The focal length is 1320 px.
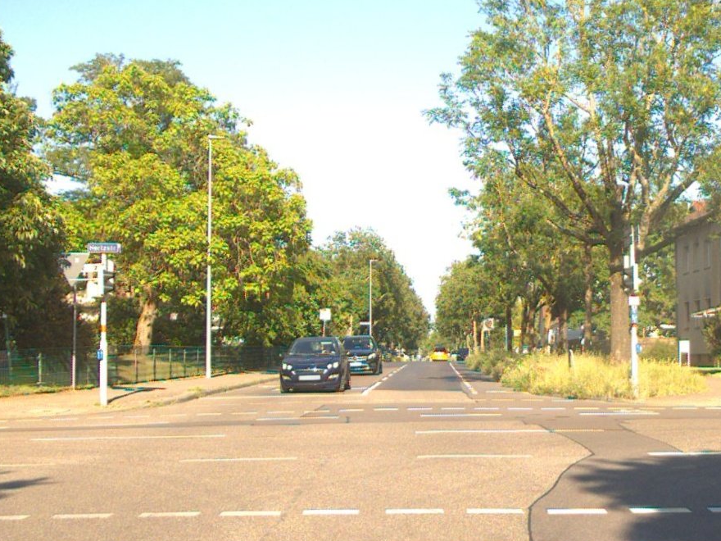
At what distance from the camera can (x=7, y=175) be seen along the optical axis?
3191 cm

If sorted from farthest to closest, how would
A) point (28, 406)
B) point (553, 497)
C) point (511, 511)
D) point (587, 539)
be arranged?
point (28, 406) → point (553, 497) → point (511, 511) → point (587, 539)

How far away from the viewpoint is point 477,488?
12566 mm

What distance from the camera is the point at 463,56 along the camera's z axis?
37003 millimetres

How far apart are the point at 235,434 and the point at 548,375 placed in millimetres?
14614

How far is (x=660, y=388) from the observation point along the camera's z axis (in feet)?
100

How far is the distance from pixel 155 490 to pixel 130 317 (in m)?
53.1

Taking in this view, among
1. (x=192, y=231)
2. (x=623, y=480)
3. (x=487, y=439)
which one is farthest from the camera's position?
(x=192, y=231)

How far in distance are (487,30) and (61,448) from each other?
2179 centimetres

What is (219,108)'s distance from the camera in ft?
180

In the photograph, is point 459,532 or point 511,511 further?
point 511,511

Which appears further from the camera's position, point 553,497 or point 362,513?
point 553,497

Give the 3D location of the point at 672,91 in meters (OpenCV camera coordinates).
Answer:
(7.29, -4.00, 30.61)

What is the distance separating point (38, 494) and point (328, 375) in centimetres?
2215

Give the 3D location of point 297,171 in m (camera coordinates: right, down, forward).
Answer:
(-2.42, -3.62, 51.71)

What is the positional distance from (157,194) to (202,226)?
6.77ft

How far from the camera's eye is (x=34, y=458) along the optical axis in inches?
685

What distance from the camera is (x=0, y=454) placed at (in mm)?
18223

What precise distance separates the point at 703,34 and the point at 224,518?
80.7ft

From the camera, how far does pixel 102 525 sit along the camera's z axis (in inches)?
427

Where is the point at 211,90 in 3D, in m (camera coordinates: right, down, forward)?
(-6.01, -6.96, 54.83)

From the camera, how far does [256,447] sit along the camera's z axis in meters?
18.1

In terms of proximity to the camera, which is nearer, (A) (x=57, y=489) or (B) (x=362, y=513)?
(B) (x=362, y=513)
